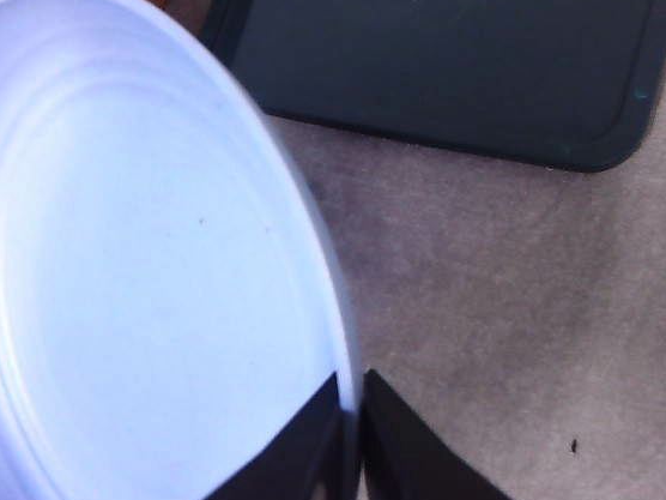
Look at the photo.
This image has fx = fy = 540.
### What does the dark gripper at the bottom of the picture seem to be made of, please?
Possibly plastic or rubber, but it's hard to tell.

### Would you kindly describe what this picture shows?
A close-up view shows a white plate tilted at the left by dark gripper fingers, above a greyish-brown surface with a dark, tray-like object at the top.

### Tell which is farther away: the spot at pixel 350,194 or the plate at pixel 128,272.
spot at pixel 350,194

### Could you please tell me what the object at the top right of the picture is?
It is a dark, flat, tray-like object with rounded corners.

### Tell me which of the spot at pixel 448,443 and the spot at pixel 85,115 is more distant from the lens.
spot at pixel 448,443

